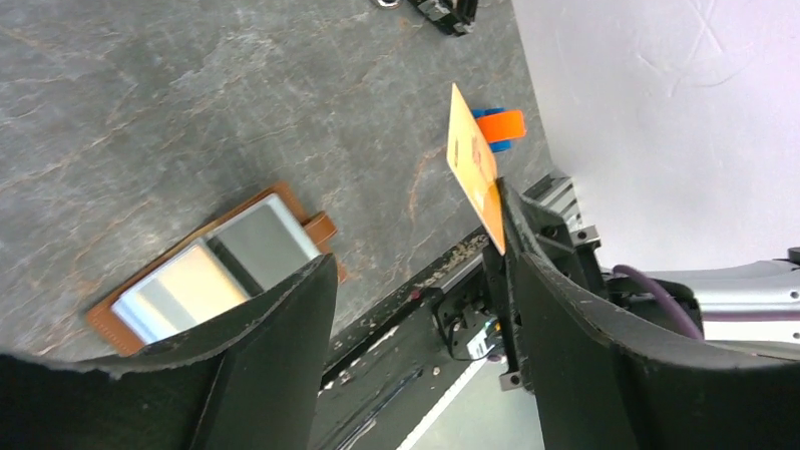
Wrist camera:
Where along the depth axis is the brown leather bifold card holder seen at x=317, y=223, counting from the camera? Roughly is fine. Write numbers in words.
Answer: thirty-five centimetres
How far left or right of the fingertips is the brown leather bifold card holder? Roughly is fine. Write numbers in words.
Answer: nine centimetres left
